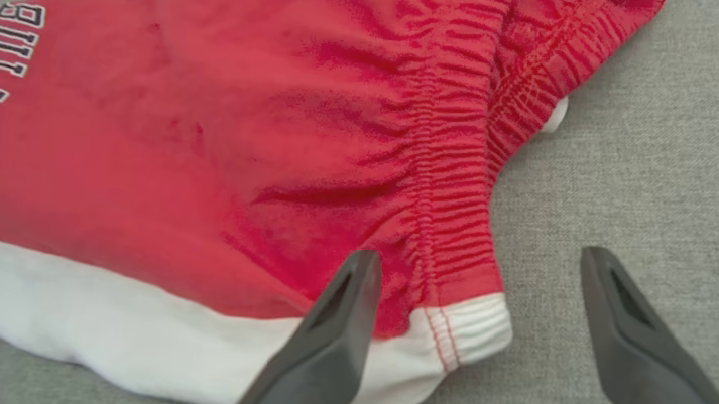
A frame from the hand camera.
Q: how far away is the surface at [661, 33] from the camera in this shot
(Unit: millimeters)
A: around 172 millimeters
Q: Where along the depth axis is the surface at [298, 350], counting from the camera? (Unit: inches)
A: around 3.3 inches
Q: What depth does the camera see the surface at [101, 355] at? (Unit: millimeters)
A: around 157 millimeters
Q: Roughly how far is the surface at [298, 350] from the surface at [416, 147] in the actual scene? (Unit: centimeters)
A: around 6.2 centimeters
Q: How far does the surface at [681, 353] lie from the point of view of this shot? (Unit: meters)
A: around 0.069 meters
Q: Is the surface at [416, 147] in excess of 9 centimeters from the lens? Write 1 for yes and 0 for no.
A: 1
